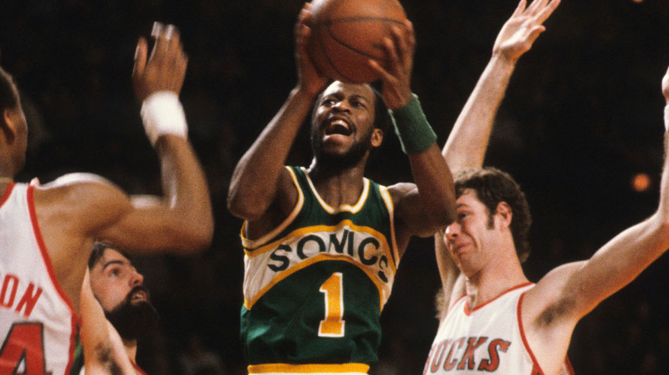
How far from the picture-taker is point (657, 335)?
65.6 feet

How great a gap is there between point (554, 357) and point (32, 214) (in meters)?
3.35

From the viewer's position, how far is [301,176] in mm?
7948

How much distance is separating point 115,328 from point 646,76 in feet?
58.3

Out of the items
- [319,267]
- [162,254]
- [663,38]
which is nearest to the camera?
[319,267]

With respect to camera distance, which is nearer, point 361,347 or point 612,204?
point 361,347

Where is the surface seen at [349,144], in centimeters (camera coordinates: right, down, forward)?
(6, -17, 800)

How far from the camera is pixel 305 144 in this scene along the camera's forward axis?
1954 centimetres

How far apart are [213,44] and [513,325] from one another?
13.3 meters

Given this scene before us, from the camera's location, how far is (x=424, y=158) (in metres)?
7.12

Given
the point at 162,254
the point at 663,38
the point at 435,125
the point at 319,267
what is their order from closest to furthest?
the point at 319,267
the point at 162,254
the point at 435,125
the point at 663,38

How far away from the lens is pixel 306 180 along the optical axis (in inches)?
313

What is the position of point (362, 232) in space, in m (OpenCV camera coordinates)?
(0.11, 0.18, 7.77)

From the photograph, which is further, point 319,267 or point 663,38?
point 663,38

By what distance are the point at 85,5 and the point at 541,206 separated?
18.5ft

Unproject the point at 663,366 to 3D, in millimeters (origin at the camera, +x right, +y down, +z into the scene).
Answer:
(3258, 1771, 19464)

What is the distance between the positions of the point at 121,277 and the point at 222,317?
9.29 metres

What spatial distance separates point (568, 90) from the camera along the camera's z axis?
23.8 m

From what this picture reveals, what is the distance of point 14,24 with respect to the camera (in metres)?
18.6

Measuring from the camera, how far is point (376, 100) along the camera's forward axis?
8.47 m

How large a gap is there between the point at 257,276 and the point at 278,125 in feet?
2.73

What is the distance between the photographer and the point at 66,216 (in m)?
5.18

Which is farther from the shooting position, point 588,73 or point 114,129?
point 588,73
